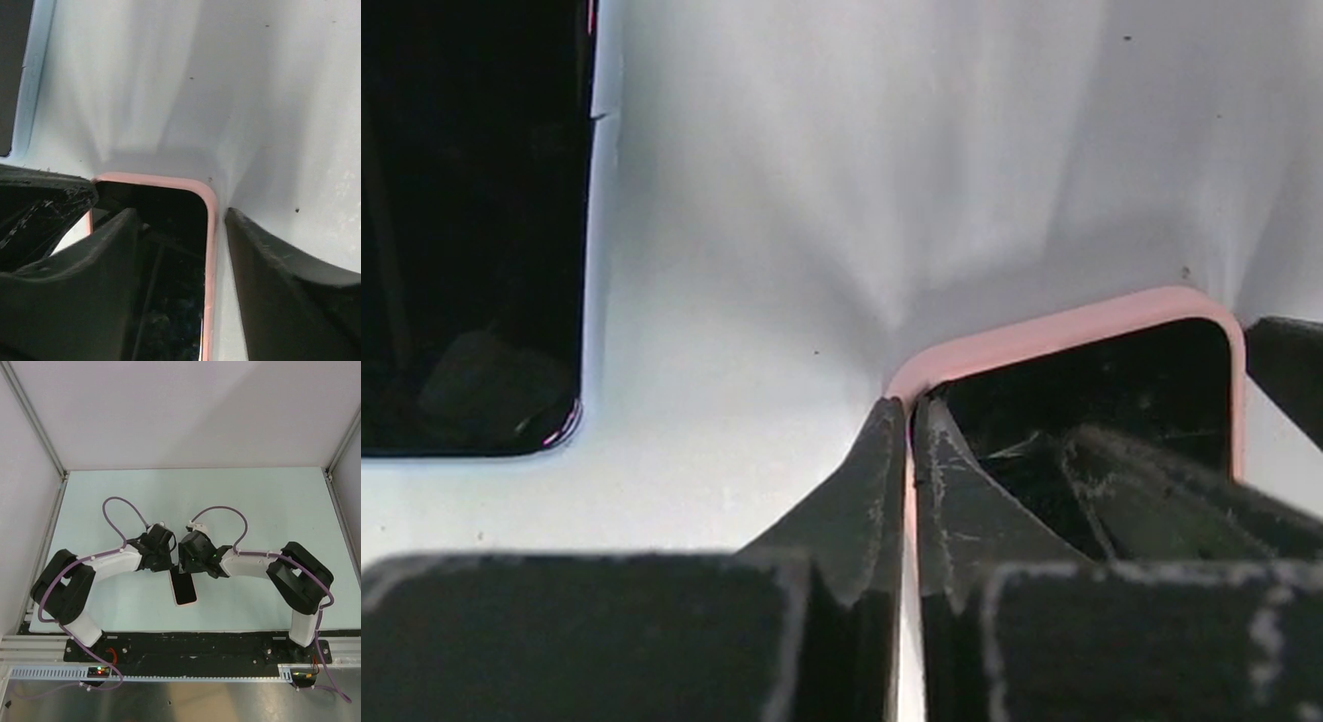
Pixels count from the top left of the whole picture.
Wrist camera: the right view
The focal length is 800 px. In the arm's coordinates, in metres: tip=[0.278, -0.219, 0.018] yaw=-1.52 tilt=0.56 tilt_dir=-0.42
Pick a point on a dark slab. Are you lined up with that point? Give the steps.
Dark slab: at (431, 139)
Going straight down, the gripper lands at: (896, 392)
Gap right in the picture ≈ -0.070 m
Gap up in the picture ≈ 0.056 m
Picture right, in the arm's axes = (cos(yaw), sin(yaw)) = (cos(-1.52), sin(-1.52)) = (0.051, -0.999)
Picture up, in the arm's axes = (-sin(yaw), cos(yaw)) = (0.999, 0.051)
Move = gap right × picture right + gap up × picture up = -0.070 × (0.051, -0.999) + 0.056 × (0.999, 0.051) = (0.052, 0.073) m
Goal = tip + move = (0.278, -0.219) + (0.052, 0.073) = (0.330, -0.146) m
Distance to move = √(0.052² + 0.073²) = 0.090 m
Lined up (within 0.02 m)? 0.090 ≥ 0.02, so no
